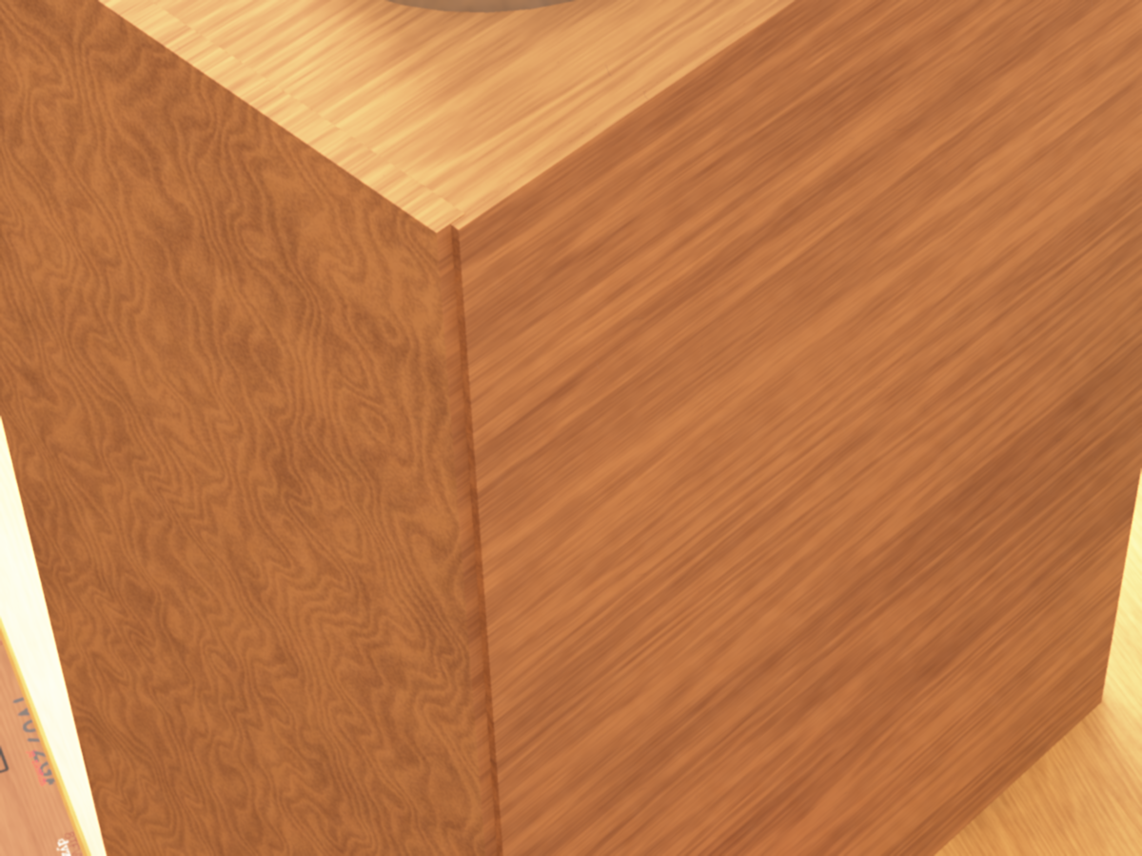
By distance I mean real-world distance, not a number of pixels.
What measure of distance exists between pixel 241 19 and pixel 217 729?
16.10 inches

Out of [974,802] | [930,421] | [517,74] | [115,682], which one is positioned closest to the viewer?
[517,74]

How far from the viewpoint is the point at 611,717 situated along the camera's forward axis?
1.147 metres

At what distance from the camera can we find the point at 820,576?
1219 mm

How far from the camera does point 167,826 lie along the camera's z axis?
1.404 metres

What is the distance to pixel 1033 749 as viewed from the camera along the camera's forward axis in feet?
4.967

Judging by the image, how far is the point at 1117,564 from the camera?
1464 mm

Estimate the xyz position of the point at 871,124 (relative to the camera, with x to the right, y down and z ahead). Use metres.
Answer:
(0.107, -0.109, 1.053)

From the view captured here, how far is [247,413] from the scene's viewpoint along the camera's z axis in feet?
3.525

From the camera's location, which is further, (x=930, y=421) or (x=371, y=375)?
(x=930, y=421)

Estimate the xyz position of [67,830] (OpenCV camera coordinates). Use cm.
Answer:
(-41.2, 32.9, 240.9)

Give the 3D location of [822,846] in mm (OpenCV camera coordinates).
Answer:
(117, 195, 1374)

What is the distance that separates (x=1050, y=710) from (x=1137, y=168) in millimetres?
366

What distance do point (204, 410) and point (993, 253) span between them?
12.67 inches

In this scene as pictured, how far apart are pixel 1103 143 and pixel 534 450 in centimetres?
32.9

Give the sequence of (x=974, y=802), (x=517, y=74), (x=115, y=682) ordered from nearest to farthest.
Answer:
(x=517, y=74) < (x=115, y=682) < (x=974, y=802)

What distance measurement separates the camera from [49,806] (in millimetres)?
2426

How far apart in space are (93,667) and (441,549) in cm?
38.6

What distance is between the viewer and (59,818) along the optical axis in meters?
2.417

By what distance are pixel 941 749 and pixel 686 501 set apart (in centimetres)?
37.2

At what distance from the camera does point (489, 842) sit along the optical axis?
113.4 cm

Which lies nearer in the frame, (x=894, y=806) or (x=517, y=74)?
(x=517, y=74)

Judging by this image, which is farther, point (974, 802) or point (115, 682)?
point (974, 802)
